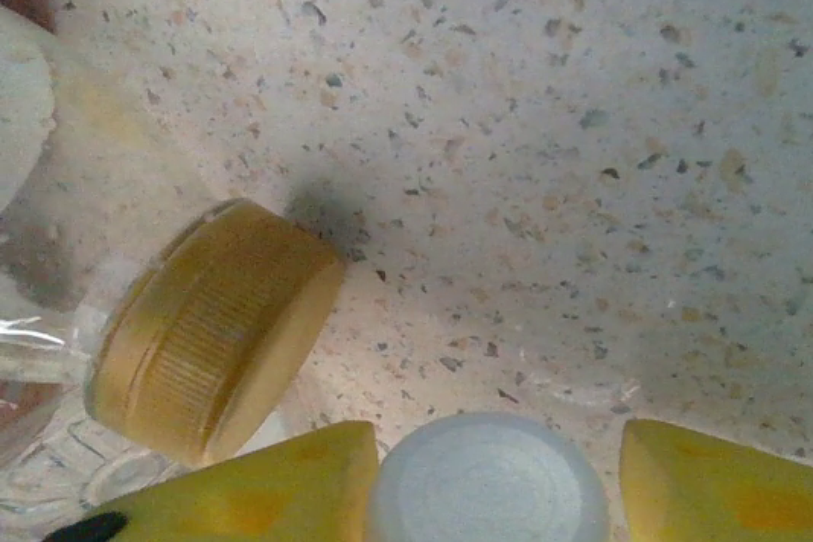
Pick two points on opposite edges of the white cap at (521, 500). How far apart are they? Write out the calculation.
True size ~ 3.1 cm
Edge pixels: (370, 500), (606, 500)
Apparent size = 606 - 370 = 236 px
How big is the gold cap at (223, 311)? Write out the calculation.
True size ~ 3.8 cm
Edge pixels: (148, 447), (276, 217)
Apparent size = sqrt((276 - 148)**2 + (447 - 217)**2) = 263 px
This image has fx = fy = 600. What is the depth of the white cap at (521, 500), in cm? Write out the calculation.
Depth = focal length * true size / apparent size = 600 * 3.1 / 236 = 7.9 cm
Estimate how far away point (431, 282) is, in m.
0.106
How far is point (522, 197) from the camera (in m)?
0.092
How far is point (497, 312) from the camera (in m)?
0.103
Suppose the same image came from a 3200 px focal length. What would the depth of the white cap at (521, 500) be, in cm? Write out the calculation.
Depth = focal length * true size / apparent size = 3200 * 3.1 / 236 = 42.0 cm
